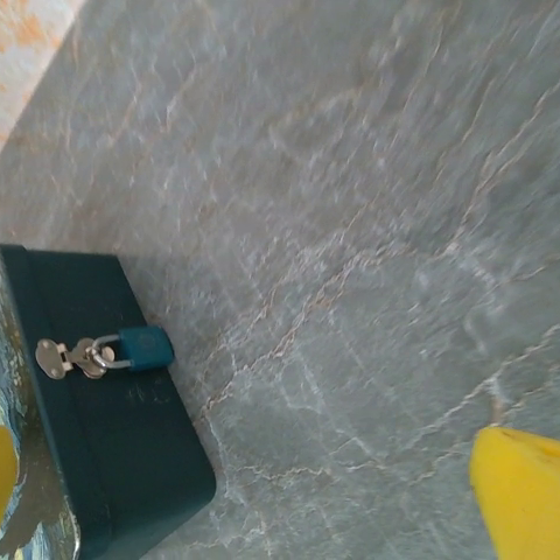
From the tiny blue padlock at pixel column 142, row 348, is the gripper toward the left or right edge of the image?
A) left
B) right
B) right
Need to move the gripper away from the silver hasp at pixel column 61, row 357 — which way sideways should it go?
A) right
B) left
A) right
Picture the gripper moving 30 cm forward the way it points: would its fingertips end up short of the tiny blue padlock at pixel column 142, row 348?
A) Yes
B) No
B) No
